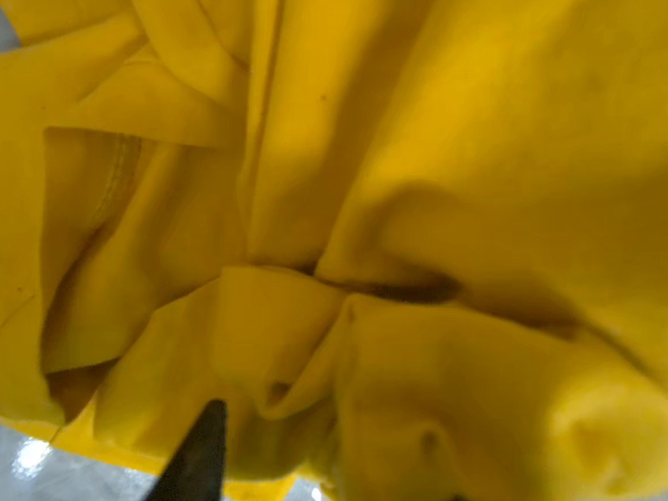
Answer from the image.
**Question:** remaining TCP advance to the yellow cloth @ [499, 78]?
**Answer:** Roughly 1.0 centimetres ahead of the tips.

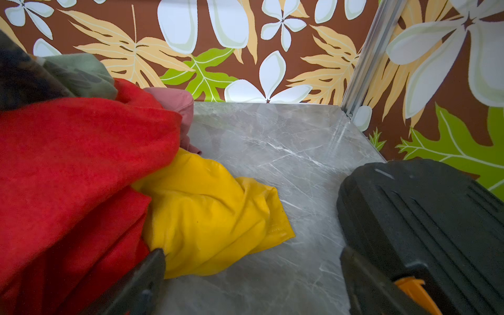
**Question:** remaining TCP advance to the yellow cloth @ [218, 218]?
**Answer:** Roughly 5.3 centimetres ahead of the tips.

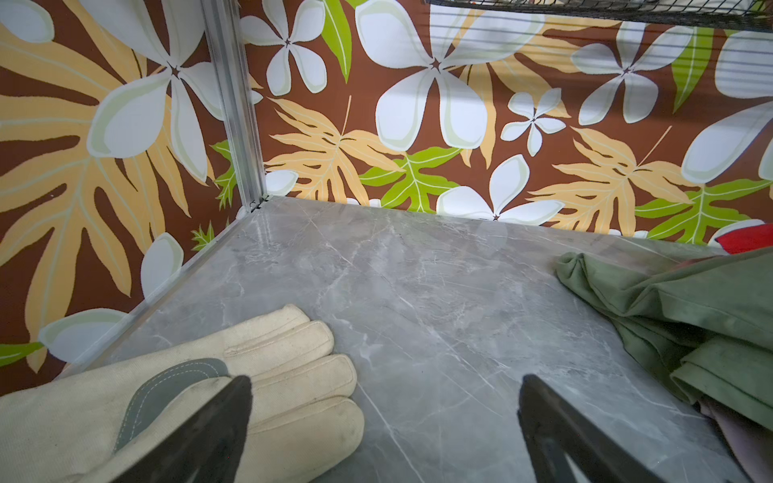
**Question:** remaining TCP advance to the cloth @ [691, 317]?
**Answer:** Roughly 10.7 centimetres ahead of the tips.

